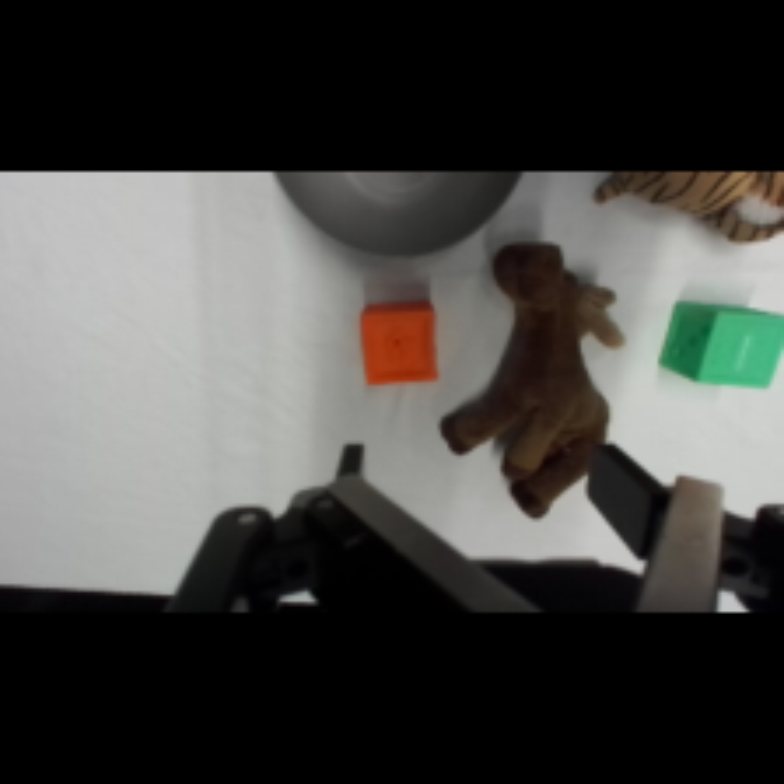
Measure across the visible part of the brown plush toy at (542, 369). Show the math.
Actual span ~ 16.6 cm
Edge pixels: (508, 478), (572, 278)
Span in the image = sqrt((572 - 508)**2 + (478 - 278)**2) = 210 px
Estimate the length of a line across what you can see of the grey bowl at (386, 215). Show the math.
Actual span ~ 12.8 cm
Edge pixels: (302, 213), (495, 213)
Span in the image = 495 - 302 = 193 px
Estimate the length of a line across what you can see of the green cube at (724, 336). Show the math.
Actual span ~ 5.5 cm
Edge pixels: (718, 381), (728, 308)
Span in the image = sqrt((728 - 718)**2 + (381 - 308)**2) = 74 px
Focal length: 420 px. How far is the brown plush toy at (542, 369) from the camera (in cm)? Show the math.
Depth = focal length * actual span / span in the image = 420 * 16.6 / 210 = 33.2 cm
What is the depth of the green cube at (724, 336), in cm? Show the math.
Depth = focal length * actual span / span in the image = 420 * 5.5 / 74 = 31.2 cm
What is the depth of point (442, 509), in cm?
42.4
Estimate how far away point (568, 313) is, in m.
0.310
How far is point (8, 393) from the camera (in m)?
0.389
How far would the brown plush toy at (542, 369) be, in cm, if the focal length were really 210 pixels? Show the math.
Depth = focal length * actual span / span in the image = 210 * 16.6 / 210 = 16.6 cm
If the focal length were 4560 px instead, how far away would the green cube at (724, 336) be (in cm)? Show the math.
Depth = focal length * actual span / span in the image = 4560 * 5.5 / 74 = 338.9 cm
